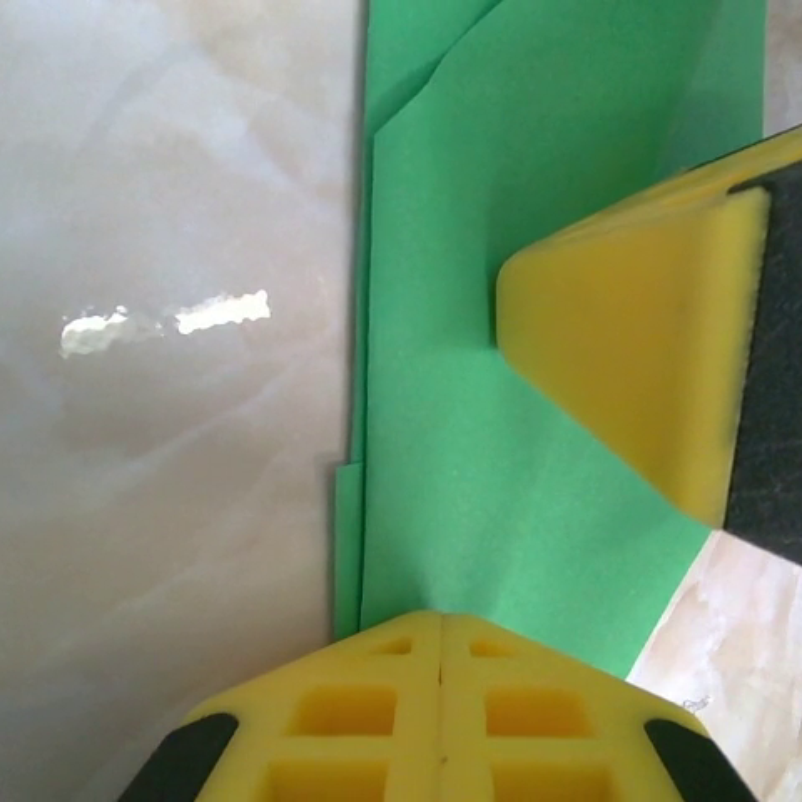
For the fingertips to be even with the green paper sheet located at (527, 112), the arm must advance 1 inch.
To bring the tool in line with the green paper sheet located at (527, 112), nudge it right.
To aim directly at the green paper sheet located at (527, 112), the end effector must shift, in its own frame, up.
